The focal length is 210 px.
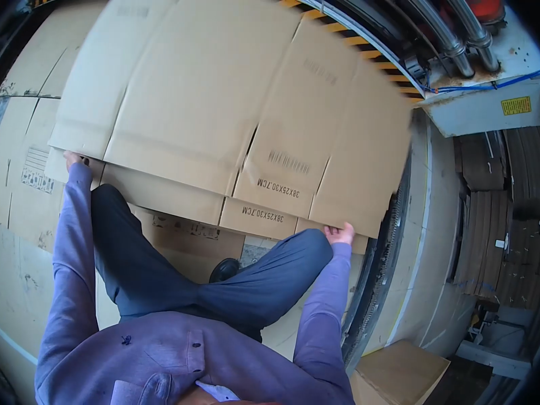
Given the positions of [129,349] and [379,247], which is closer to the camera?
[129,349]

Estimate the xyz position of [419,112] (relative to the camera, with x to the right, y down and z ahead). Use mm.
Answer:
(1280, -768, 1295)

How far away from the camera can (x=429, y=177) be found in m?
1.35

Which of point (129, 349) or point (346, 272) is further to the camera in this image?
point (346, 272)

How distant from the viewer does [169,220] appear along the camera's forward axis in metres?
0.65

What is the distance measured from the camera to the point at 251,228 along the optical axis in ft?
2.02

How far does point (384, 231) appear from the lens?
3.188 ft

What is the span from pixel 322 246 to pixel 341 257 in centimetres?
6.5

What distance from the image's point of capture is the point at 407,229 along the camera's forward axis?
1.19 meters

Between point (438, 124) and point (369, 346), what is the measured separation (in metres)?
1.62

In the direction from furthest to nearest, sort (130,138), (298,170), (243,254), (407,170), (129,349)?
(407,170)
(243,254)
(298,170)
(130,138)
(129,349)

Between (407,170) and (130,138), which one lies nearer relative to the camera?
(130,138)

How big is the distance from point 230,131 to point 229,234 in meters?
0.38

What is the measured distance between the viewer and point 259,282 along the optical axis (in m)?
0.47

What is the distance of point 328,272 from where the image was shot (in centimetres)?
48.7

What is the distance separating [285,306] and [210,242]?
364 mm

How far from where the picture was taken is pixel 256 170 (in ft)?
1.82

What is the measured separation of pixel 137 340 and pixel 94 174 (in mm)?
474

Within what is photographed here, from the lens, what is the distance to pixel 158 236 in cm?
63.9

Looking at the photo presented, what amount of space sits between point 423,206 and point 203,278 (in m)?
1.58

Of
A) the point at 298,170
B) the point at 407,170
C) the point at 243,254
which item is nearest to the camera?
the point at 298,170

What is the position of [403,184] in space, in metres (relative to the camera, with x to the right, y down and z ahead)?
(0.721, -0.102, 0.944)

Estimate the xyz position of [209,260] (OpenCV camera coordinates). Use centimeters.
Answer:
(-21.9, 21.2, 70.8)
